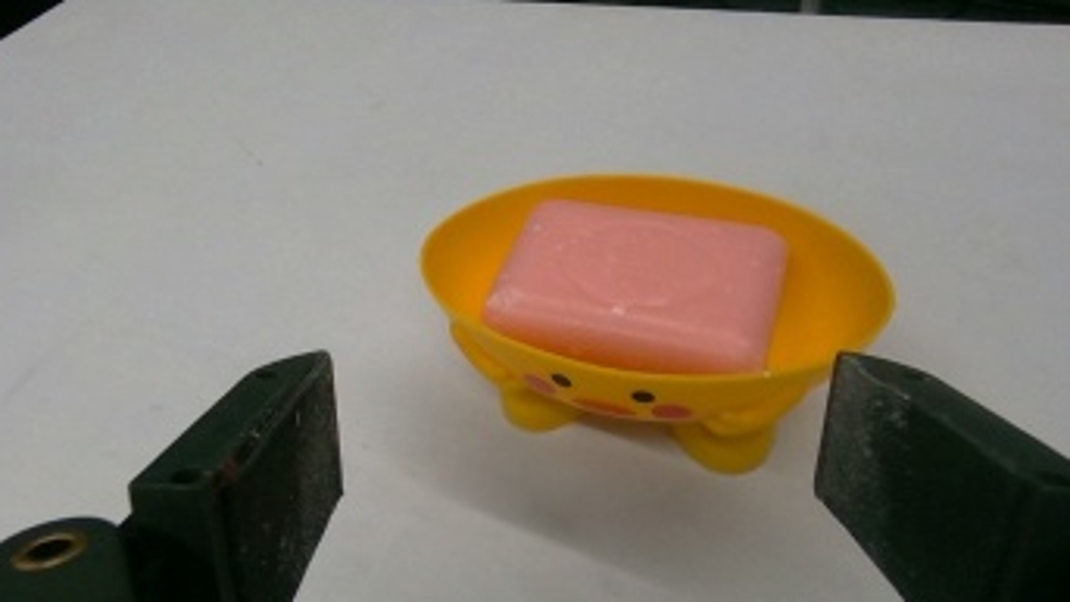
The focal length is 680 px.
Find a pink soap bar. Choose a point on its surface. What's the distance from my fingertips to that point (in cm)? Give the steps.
Where the fingertips would meet: at (576, 407), depth ≈ 11.2 cm
Pink soap bar: at (637, 288), depth ≈ 18.0 cm
Ahead = object depth − fingertip depth = 18.0 − 11.2 = 6.8 cm
Right of the fingertips ≈ 2.2 cm
Down from the fingertips ≈ -2.7 cm
Total distance = √(ahead² + right² + down²) = √(6.8² + 2.2² + (-2.7)²) = 7.6 cm
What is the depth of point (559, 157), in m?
0.314
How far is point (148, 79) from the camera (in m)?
0.431
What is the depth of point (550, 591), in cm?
19.0
